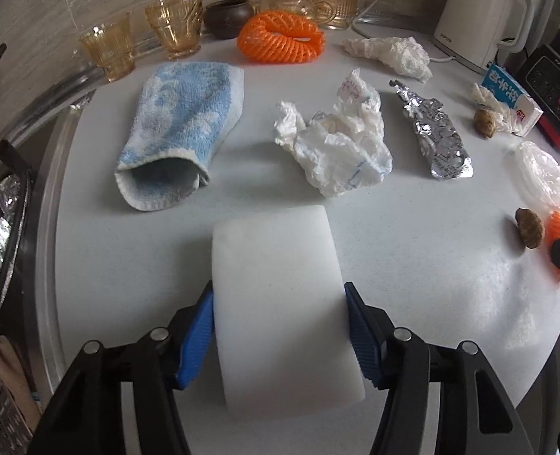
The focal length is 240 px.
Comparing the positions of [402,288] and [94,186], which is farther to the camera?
[94,186]

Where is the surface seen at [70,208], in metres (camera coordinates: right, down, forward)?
(-0.180, -0.017, 0.152)

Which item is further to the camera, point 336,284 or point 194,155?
point 194,155

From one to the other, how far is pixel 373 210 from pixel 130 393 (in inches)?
7.57

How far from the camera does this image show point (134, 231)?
0.144 meters

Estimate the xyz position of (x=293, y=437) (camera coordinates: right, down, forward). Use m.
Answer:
(0.007, 0.111, 0.094)

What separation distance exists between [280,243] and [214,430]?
11.0 centimetres

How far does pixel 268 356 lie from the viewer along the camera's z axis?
92mm

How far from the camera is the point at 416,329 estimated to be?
0.118m

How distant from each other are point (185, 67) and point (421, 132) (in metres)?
0.242

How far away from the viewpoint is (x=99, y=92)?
0.231m

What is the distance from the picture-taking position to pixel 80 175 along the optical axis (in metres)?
0.167

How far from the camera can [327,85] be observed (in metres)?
0.213

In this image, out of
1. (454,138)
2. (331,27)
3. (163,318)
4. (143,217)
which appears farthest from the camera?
(331,27)

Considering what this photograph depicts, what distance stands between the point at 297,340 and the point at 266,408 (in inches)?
1.36

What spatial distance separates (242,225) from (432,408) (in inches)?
6.27

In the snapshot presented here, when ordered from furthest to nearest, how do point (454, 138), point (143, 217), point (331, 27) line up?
1. point (331, 27)
2. point (454, 138)
3. point (143, 217)

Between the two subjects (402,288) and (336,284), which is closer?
(336,284)

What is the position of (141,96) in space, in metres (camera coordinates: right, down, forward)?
(-0.130, -0.124, 0.179)

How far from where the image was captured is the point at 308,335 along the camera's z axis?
9.6 cm

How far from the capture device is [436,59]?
277 millimetres

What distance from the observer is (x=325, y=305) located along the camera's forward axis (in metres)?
0.102

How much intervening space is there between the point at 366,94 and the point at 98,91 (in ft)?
1.132
